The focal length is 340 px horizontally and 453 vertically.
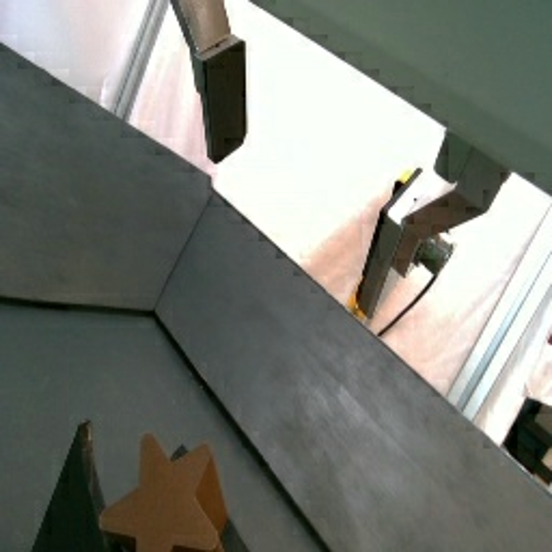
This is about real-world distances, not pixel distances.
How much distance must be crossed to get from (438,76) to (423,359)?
19.87 inches

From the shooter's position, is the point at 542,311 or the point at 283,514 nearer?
the point at 283,514

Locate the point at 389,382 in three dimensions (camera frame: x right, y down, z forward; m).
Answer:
(0.151, 0.099, 0.425)

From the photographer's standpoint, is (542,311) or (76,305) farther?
(542,311)

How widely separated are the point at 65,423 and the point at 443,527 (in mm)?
365

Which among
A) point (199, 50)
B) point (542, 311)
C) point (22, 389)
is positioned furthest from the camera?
point (542, 311)

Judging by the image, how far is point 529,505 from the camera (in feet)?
1.158

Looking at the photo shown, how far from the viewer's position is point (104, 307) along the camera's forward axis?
0.422m

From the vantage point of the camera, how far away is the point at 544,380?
1.471 ft

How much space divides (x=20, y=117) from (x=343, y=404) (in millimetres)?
438

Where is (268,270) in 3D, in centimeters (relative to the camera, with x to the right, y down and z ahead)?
(-0.2, -0.9, 52.2)

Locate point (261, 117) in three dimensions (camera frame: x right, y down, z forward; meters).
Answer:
(-0.015, -0.248, 0.691)

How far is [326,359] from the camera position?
0.442m

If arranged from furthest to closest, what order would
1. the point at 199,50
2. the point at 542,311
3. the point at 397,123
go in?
the point at 397,123 > the point at 542,311 > the point at 199,50

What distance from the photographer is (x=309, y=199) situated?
24.45 inches

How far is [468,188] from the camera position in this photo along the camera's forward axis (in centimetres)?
8.6

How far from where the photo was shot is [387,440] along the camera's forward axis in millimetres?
387

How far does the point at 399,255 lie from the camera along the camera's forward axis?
0.350ft

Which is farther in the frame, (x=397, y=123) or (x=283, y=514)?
(x=397, y=123)

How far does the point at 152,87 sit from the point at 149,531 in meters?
0.917

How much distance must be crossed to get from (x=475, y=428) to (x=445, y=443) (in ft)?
0.144

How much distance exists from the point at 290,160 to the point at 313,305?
0.257 metres

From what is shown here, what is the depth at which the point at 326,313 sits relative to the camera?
481 mm
